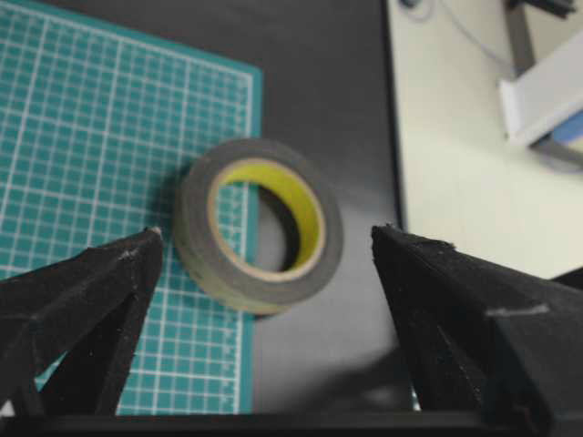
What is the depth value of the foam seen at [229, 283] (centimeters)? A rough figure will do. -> Around 35 cm.
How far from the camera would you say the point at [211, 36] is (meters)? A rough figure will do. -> Around 0.46 m.
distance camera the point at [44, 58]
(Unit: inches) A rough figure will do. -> Around 15 in.
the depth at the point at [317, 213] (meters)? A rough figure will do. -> Around 0.40 m.
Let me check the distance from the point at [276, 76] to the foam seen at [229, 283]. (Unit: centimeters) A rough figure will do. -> Around 20 cm.
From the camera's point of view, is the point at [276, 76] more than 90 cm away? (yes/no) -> No.
